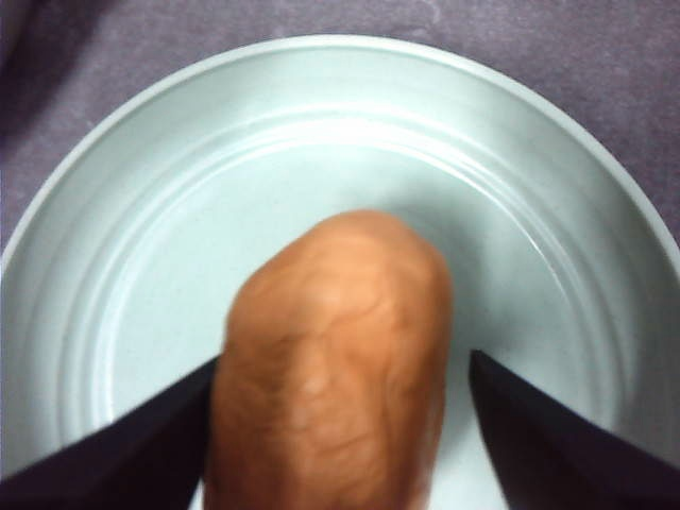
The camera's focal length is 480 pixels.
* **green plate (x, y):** (138,214)
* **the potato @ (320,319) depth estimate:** 84 millimeters
